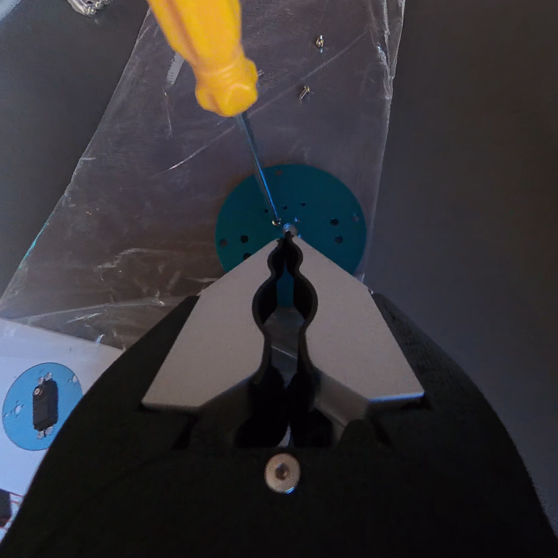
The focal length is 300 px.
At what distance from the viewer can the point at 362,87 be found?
178 mm

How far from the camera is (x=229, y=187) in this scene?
6.71 inches

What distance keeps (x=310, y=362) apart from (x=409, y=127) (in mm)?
162

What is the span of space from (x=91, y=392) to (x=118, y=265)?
11.2 centimetres

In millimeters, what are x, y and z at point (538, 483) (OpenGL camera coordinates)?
(113, -89, -129)

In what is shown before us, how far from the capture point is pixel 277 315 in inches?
6.02

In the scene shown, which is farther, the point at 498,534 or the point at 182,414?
the point at 182,414

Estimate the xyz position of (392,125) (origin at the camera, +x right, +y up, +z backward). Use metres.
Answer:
(0.068, 0.092, -0.171)

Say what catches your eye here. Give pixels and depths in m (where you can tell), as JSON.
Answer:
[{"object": "grey table", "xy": [490, 105], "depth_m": 0.169}, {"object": "teal perforated disc", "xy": [314, 197], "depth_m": 0.160}, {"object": "yellow-handled screwdriver", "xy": [200, 29], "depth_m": 0.056}, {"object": "clear plastic bag", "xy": [150, 220]}, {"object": "small silver screw", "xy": [289, 228]}]

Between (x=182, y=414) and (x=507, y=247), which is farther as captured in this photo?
(x=507, y=247)

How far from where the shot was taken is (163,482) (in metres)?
0.051

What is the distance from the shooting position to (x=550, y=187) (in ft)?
0.511

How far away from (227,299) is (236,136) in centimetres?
12.4

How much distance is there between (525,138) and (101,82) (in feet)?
0.867

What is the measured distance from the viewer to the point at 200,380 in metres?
0.071

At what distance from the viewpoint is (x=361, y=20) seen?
0.188m

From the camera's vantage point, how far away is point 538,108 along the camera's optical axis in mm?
166
